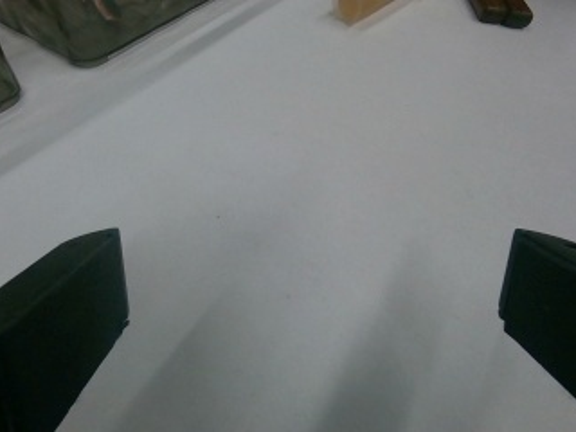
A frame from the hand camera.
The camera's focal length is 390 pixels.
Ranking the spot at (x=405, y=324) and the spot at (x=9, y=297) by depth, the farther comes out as the spot at (x=405, y=324).
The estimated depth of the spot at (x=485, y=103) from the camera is 20.8cm.
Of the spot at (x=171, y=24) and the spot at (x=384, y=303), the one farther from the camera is the spot at (x=171, y=24).
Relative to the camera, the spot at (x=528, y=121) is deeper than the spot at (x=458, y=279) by 6.2cm.
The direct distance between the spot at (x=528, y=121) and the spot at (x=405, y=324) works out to 14.1cm.
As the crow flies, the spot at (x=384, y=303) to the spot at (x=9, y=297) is 10.7cm.
